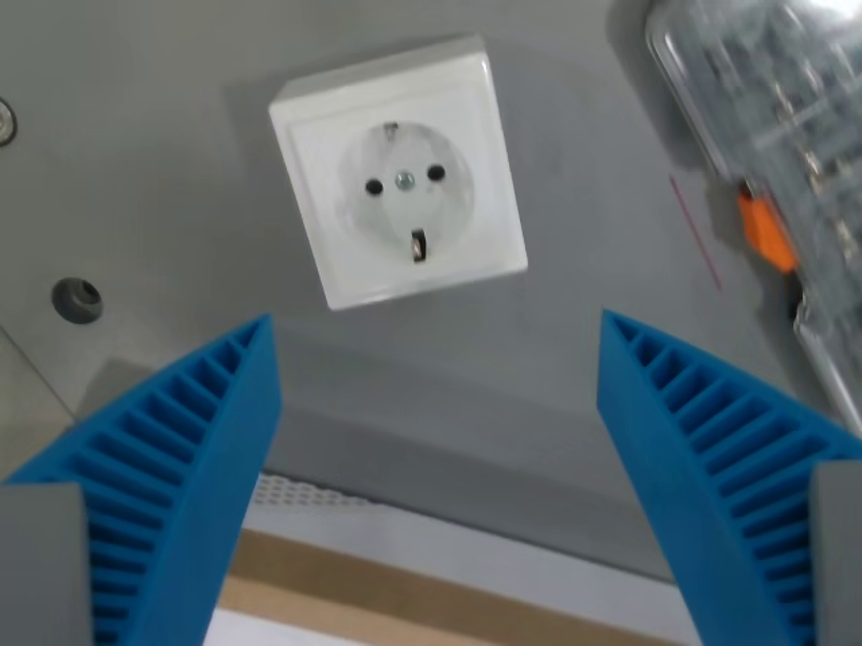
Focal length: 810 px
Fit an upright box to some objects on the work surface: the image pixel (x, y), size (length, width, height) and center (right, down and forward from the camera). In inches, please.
- white power socket: [398, 166], [2.5, 2.3, 1.9], [-0.3, -1.9, 9.8] in

